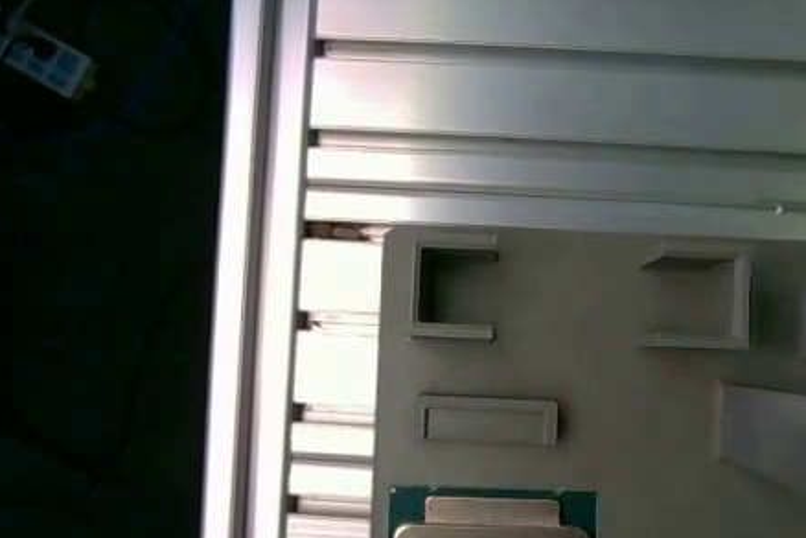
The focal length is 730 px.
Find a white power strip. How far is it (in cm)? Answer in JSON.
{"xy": [63, 70], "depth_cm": 116.1}
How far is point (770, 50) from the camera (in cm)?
31.1
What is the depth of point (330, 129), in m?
0.319
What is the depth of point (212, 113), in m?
1.172
